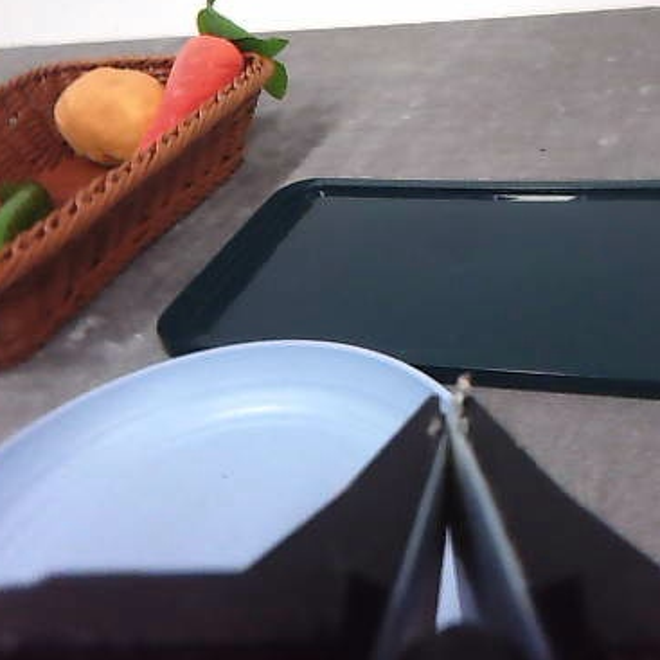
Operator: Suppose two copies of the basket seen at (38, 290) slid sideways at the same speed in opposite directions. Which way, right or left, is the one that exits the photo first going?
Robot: left
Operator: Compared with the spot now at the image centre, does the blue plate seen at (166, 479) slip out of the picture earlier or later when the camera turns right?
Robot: earlier
